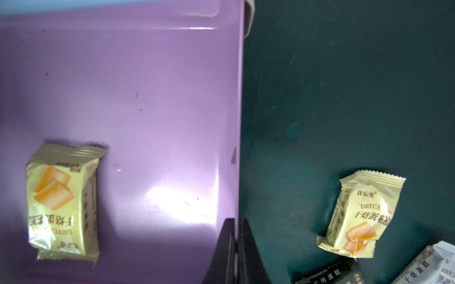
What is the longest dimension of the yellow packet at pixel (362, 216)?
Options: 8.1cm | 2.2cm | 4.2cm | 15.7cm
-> 8.1cm
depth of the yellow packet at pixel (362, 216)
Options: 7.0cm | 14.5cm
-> 14.5cm
